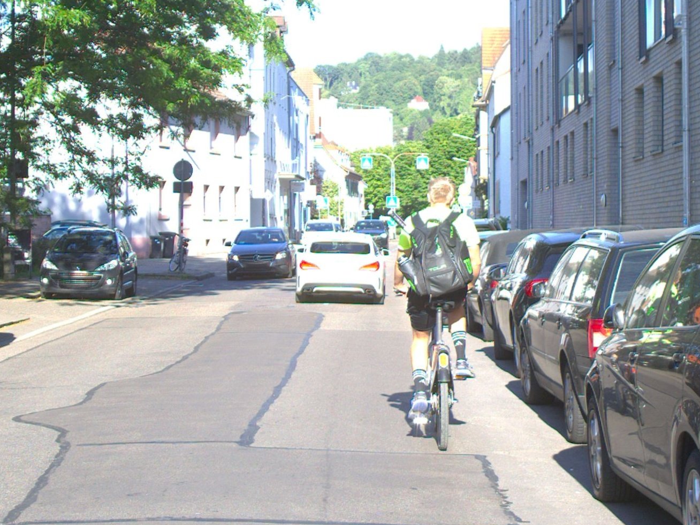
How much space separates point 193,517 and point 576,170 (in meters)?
44.9

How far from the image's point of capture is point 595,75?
149 feet

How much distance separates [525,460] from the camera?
12347 mm

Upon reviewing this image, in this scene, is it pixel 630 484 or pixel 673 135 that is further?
pixel 673 135

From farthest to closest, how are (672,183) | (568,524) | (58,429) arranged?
(672,183) > (58,429) > (568,524)

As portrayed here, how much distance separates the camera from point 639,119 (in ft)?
115

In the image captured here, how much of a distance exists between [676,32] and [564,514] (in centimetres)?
2216

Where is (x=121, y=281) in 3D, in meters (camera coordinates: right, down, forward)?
(-4.79, 0.39, 38.29)

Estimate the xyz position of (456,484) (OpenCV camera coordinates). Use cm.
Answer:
(64, 131, 1097)

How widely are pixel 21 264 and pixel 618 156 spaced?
15.3 metres

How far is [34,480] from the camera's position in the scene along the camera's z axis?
11.0m

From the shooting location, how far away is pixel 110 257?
39.0 m

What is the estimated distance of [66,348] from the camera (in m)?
23.9

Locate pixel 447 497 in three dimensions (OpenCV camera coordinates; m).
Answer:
(0.55, 1.33, 10.44)

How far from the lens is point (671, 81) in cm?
3068

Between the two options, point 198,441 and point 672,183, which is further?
point 672,183

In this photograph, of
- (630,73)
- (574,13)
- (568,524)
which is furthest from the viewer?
(574,13)

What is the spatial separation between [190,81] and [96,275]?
6090 mm

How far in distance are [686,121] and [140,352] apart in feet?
33.8

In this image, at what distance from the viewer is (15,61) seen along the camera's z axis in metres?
40.6

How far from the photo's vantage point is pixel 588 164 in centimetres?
4828

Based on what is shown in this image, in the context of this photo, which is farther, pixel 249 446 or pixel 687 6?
pixel 687 6

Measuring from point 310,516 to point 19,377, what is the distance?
10429mm
